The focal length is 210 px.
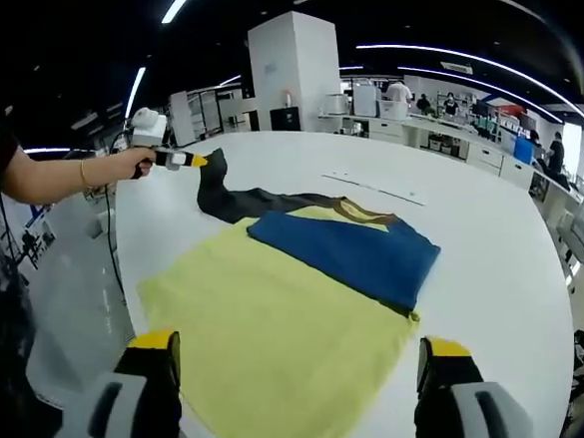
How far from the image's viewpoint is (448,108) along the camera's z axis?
367.7 centimetres

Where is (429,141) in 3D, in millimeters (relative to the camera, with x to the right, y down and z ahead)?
(2949, -1768, 3659)

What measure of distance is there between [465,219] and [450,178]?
27.3 cm

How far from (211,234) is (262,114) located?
10.312ft

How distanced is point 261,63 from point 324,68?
955 millimetres

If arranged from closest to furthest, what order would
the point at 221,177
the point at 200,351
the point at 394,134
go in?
the point at 200,351 → the point at 221,177 → the point at 394,134

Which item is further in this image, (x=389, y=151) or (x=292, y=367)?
(x=389, y=151)

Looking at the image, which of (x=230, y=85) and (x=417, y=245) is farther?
(x=230, y=85)

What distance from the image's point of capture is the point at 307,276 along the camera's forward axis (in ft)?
0.91

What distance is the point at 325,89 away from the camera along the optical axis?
2.68m

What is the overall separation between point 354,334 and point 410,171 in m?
0.58

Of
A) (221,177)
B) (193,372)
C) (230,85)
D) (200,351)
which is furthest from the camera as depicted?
(230,85)

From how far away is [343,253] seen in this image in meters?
0.30

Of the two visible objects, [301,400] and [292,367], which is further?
[292,367]

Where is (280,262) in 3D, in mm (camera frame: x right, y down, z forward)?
(-18, 65, 306)

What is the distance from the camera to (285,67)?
7.779ft

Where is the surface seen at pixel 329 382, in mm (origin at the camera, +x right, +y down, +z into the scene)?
(36, 155, 155)

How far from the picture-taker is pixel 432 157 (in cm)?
73.9

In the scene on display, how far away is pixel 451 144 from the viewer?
334.2 cm

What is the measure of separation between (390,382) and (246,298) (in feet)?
0.66

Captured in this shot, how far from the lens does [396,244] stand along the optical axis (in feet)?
1.00

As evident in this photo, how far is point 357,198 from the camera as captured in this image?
461mm

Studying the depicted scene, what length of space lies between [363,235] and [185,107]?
20.187 feet
